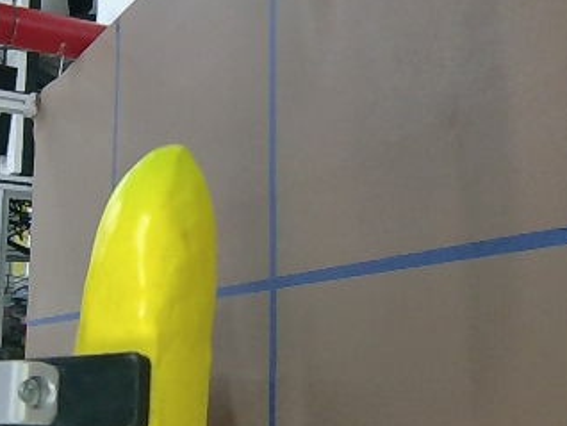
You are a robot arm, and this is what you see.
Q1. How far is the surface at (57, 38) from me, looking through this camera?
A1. roughly 130.4 cm

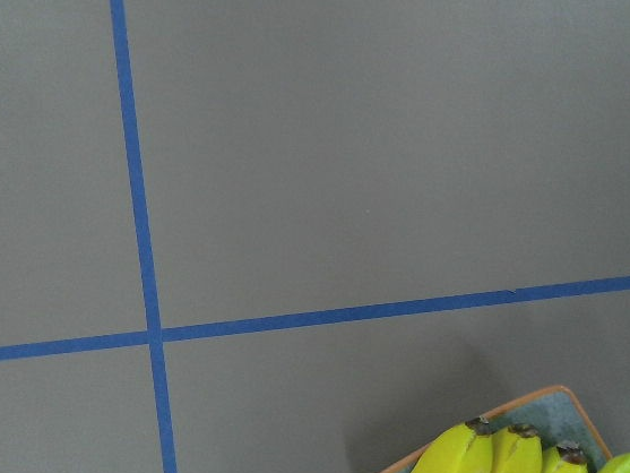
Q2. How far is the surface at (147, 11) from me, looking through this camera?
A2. roughly 38.7 cm

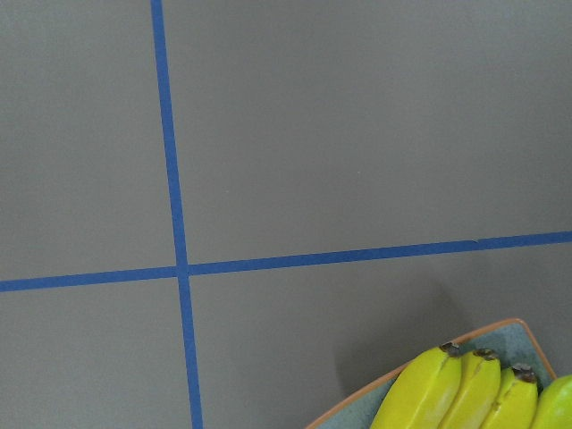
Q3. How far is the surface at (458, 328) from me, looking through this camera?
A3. roughly 38.2 cm

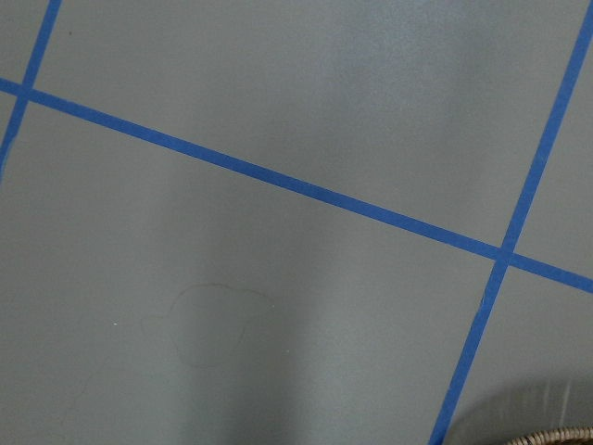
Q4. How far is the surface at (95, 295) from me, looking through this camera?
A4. roughly 34.7 cm

